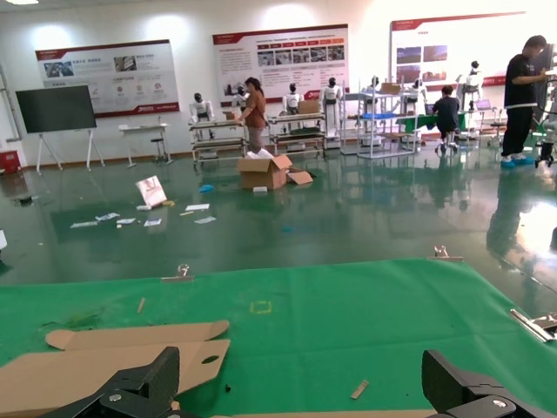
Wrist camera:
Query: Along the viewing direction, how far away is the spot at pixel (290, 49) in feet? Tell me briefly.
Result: 22.4ft.
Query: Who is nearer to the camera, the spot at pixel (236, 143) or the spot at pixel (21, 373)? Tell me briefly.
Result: Looks like the spot at pixel (21, 373).
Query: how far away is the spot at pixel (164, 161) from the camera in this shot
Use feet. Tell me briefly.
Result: Approximately 24.0ft.
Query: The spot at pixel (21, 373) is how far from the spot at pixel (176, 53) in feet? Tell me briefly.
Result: Close to 24.3ft.
